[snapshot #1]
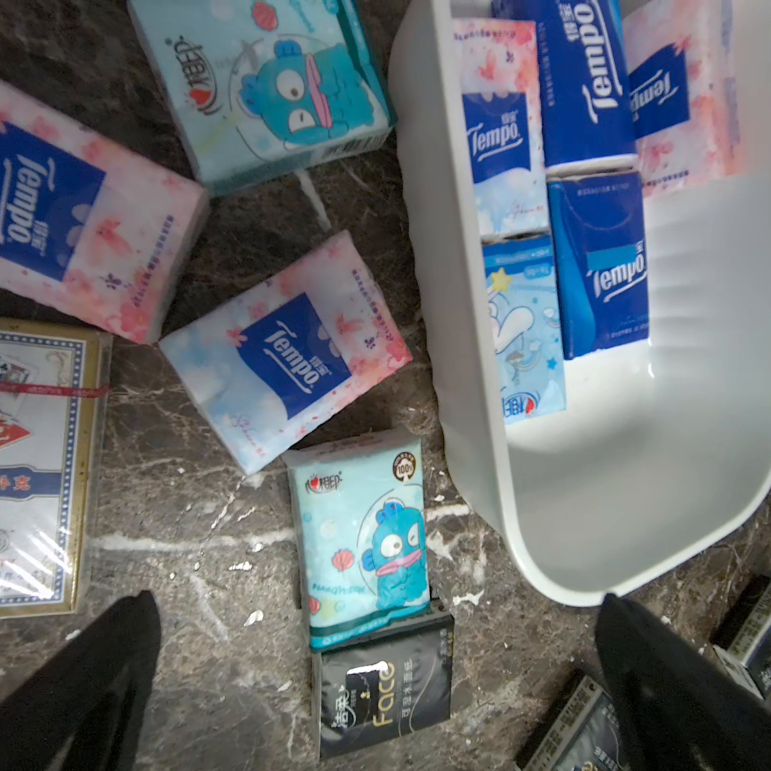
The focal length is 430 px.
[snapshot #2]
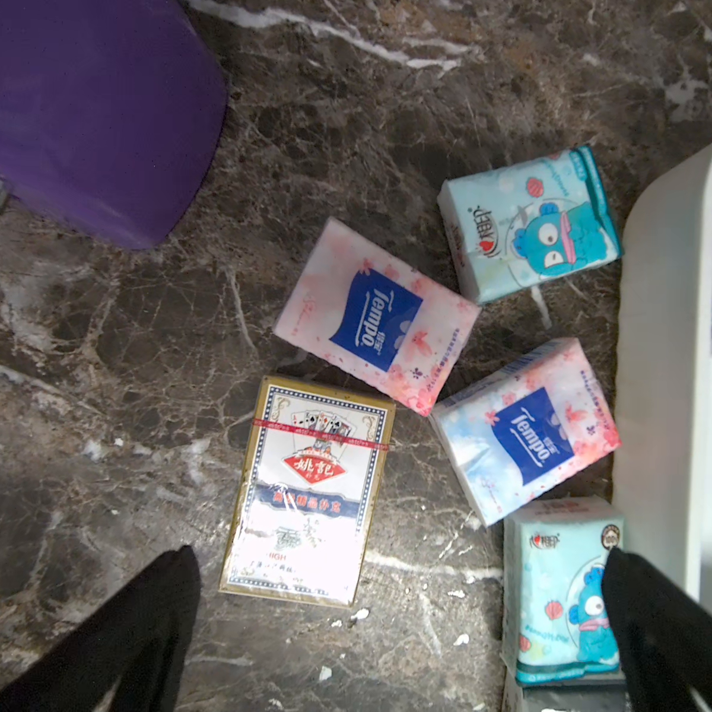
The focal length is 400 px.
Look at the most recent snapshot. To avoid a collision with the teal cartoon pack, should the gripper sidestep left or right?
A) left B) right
A
